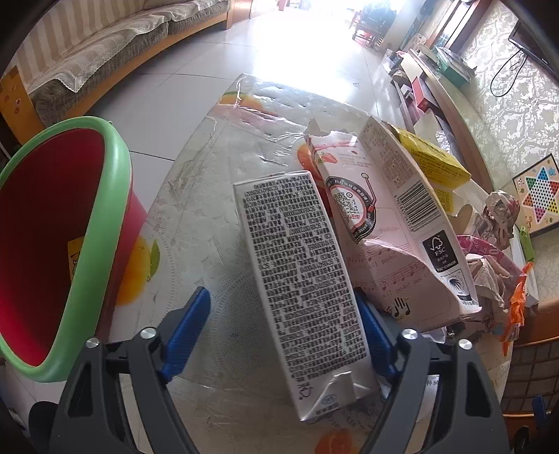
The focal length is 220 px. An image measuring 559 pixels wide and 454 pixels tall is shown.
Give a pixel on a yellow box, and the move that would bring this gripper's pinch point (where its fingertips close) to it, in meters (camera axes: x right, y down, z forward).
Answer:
(433, 157), offset (0.135, -0.103, 0.013)

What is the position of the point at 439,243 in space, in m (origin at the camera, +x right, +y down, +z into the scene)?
(0.082, 0.004, 0.089)

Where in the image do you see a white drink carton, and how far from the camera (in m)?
(300, 279), 0.082 m

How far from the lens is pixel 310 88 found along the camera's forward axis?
3.171ft

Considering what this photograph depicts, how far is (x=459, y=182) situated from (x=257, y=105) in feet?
0.741

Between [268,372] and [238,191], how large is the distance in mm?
104

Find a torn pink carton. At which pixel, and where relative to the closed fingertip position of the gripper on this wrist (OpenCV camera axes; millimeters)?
[391, 224], offset (62, -41, -23)

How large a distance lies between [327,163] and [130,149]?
83.0 cm

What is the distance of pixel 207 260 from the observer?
5.02 inches

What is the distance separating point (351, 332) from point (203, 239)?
0.335 ft

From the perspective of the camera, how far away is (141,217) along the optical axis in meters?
0.134

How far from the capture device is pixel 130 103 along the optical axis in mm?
706

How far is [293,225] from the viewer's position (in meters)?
0.089

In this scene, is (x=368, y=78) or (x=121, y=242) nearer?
(x=121, y=242)

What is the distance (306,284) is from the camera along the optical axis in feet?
0.269

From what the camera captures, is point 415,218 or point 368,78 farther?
point 368,78

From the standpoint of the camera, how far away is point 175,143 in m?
0.670

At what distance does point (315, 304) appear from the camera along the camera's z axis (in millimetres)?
80

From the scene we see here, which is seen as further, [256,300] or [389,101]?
[389,101]

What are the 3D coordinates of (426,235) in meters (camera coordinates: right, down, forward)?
(0.077, 0.000, 0.095)
